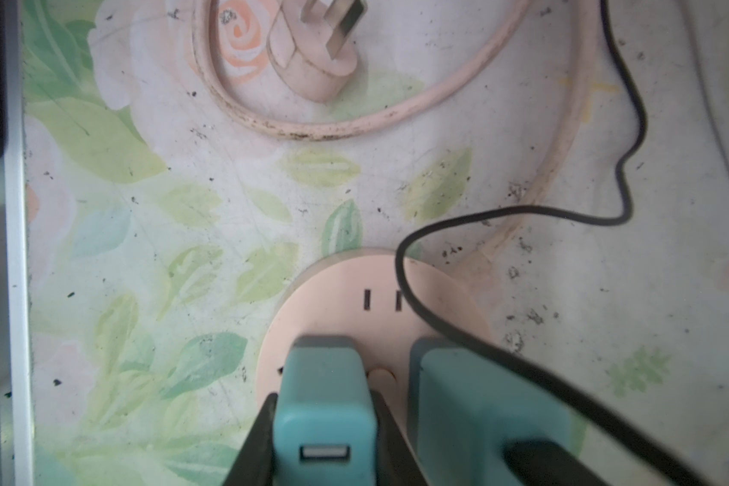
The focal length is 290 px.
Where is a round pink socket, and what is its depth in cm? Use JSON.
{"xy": [365, 278], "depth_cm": 11.5}
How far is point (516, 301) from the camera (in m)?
0.146
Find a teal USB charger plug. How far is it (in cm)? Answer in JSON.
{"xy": [324, 385], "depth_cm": 8.2}
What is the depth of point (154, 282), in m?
0.140
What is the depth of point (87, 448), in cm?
14.2
